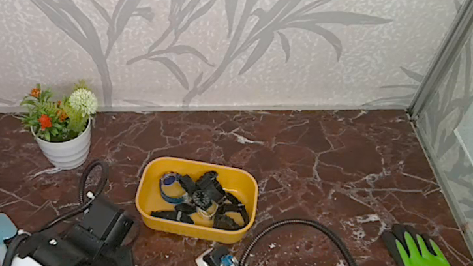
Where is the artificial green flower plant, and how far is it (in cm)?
(53, 119), 100.4 cm
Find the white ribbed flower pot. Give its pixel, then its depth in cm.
(71, 152), 106.4 cm
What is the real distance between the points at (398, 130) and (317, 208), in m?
0.34
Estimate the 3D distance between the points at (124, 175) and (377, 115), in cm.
66.2
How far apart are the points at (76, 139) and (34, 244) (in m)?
0.48
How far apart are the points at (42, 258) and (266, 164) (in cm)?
68.1
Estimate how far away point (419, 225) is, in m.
1.02
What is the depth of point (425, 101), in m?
1.22
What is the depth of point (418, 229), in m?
1.01
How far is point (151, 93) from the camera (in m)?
1.24
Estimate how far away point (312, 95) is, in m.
1.25
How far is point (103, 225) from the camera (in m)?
0.63
